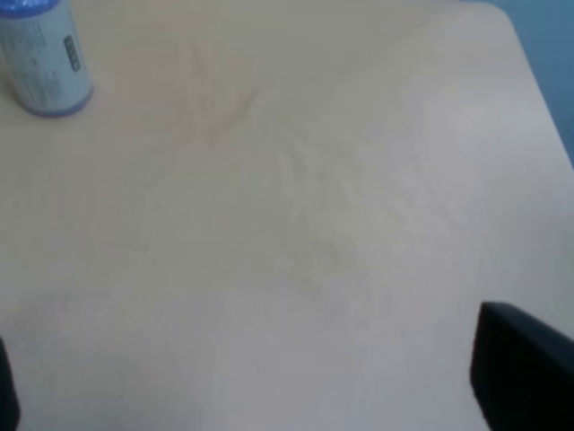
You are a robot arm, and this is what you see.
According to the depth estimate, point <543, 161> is 49.1 cm from the camera.
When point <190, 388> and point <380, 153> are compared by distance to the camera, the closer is point <190, 388>.
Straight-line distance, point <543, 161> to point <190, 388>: 35.5 cm.
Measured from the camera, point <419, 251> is 43.1 cm away.
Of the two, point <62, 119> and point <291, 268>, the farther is point <62, 119>.
